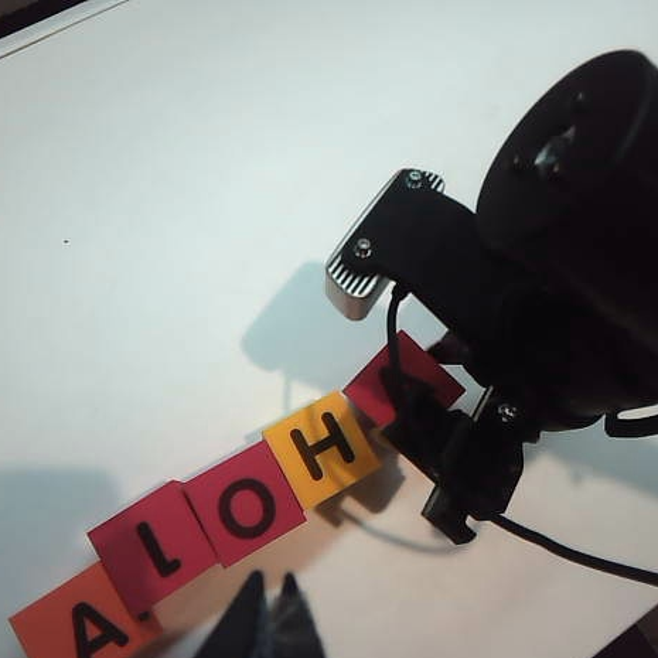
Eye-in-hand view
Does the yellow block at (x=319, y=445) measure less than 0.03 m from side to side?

No

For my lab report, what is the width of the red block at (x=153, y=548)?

0.05 m

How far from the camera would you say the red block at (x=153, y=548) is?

0.34 m

